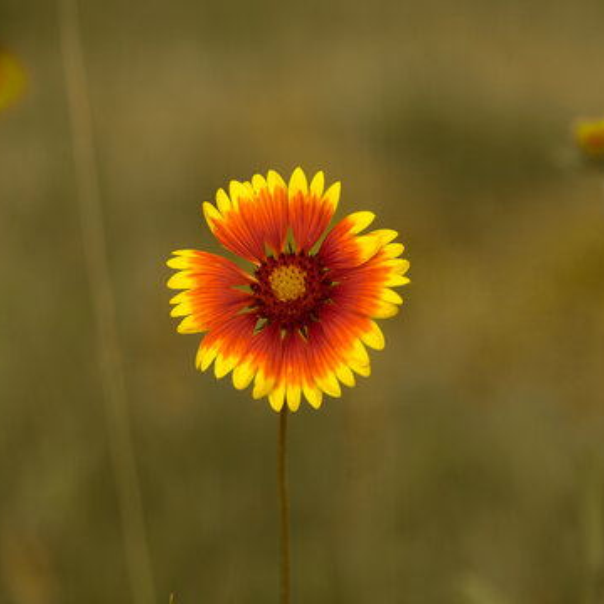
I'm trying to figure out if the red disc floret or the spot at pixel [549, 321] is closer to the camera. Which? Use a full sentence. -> Weighing the red disc floret against the spot at pixel [549, 321] for camera distance, the nearer is the red disc floret.
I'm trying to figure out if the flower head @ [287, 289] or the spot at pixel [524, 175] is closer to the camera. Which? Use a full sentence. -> Weighing the flower head @ [287, 289] against the spot at pixel [524, 175] for camera distance, the nearer is the flower head @ [287, 289].
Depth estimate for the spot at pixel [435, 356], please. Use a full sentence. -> The spot at pixel [435, 356] sits 0.431 m from the camera.
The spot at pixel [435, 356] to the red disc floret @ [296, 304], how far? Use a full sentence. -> The distance of the spot at pixel [435, 356] from the red disc floret @ [296, 304] is about 0.233 m.
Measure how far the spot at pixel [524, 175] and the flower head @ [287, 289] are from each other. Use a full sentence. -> The distance of the spot at pixel [524, 175] from the flower head @ [287, 289] is about 0.369 m.
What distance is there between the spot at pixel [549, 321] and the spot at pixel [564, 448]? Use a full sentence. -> In the real scene, the spot at pixel [549, 321] and the spot at pixel [564, 448] are separated by 0.087 m, point to point.
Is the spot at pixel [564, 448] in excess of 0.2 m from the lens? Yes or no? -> yes
